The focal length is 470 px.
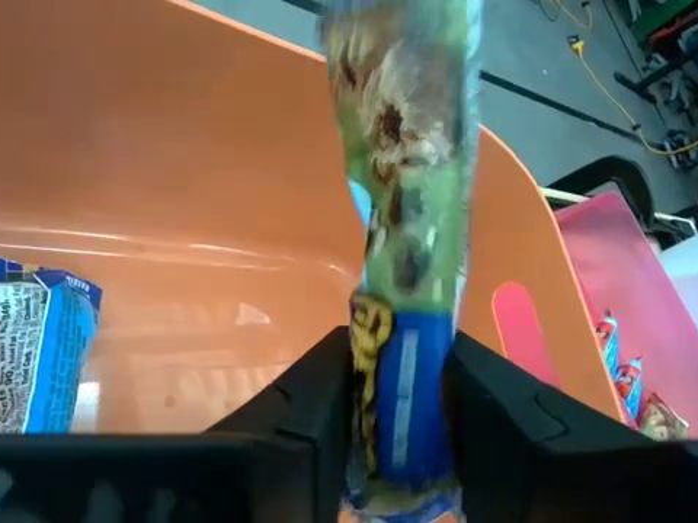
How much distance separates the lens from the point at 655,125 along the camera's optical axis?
4.32m

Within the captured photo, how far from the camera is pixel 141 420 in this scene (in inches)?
7.24

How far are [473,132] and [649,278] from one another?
44.2 cm

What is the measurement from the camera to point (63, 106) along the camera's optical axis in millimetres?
134

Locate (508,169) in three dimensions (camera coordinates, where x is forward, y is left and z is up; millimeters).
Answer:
(204, -69, 40)

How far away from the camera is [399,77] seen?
0.08m

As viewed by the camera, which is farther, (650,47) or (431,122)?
(650,47)

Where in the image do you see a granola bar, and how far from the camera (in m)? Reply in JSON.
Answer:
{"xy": [402, 191], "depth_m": 0.078}

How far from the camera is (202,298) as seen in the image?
0.719 feet

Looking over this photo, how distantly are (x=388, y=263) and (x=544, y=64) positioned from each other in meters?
3.82

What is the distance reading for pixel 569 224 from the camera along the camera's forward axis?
18.12 inches

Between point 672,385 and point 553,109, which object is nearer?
point 672,385

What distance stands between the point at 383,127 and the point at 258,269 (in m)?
0.17

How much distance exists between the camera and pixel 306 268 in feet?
0.83

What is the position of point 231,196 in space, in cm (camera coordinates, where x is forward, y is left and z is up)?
(19.2, 4.8, 2.6)

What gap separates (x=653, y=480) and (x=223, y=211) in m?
0.18

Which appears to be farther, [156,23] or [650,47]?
[650,47]

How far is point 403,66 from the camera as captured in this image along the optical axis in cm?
7.6
